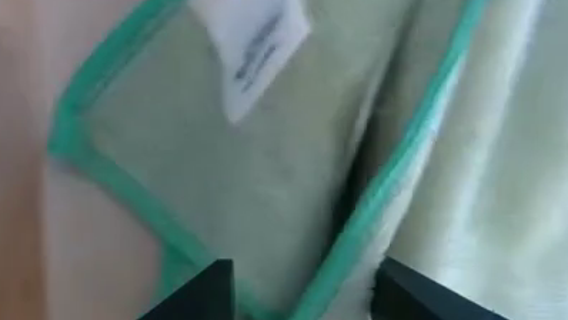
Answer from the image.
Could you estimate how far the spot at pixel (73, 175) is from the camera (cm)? 10.7 cm
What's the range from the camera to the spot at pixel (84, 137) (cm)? 10.9 cm
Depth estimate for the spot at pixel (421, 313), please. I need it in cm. 7.8 cm
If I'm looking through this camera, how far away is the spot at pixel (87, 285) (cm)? 10.4 cm
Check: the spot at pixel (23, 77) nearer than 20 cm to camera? Yes
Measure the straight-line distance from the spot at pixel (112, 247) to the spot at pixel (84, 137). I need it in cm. 2.7 cm
